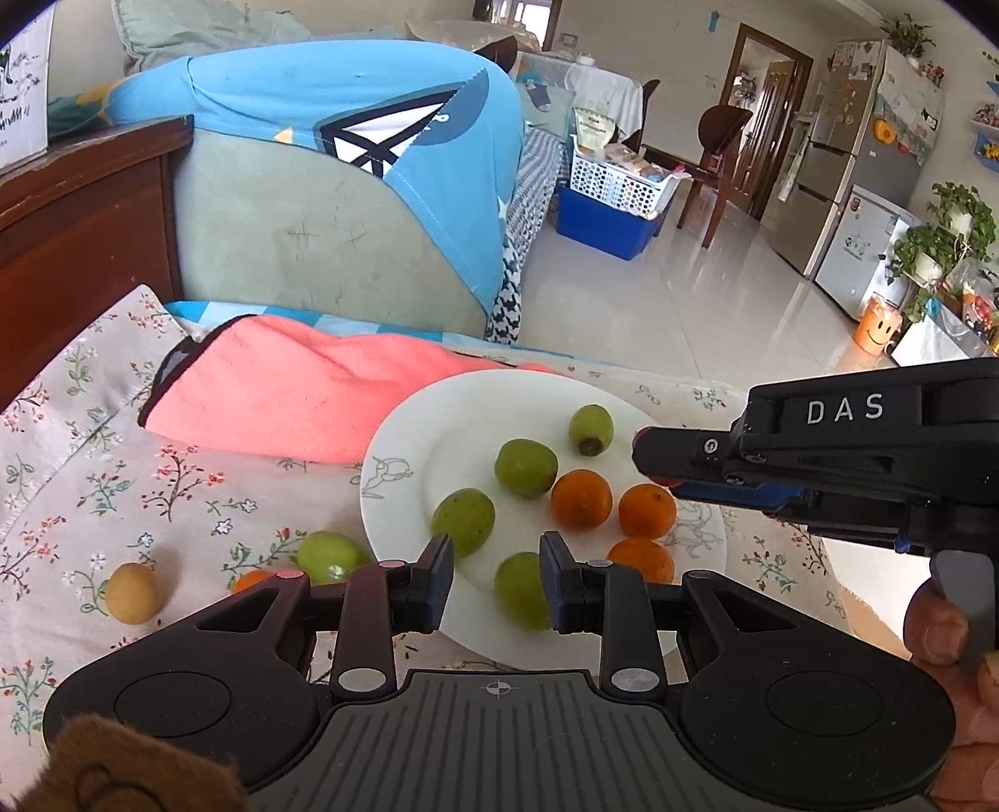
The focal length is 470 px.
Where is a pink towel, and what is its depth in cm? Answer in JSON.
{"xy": [268, 385], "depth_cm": 25.8}
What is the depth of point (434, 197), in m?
0.323
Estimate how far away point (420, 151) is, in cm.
30.0
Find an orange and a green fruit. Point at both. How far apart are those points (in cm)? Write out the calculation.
Orange: at (580, 497), depth ≈ 23.3 cm
Green fruit: at (525, 466), depth ≈ 24.1 cm
Gap across the image ≈ 3.2 cm
Depth gap = 24.1 - 23.3 = 0.8 cm
Straight-line distance = √(gap across the image² + depth gap²) = √(3.2² + 0.8²) = 3.3 cm
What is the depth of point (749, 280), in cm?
195.6
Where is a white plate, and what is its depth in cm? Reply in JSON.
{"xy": [438, 443], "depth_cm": 26.6}
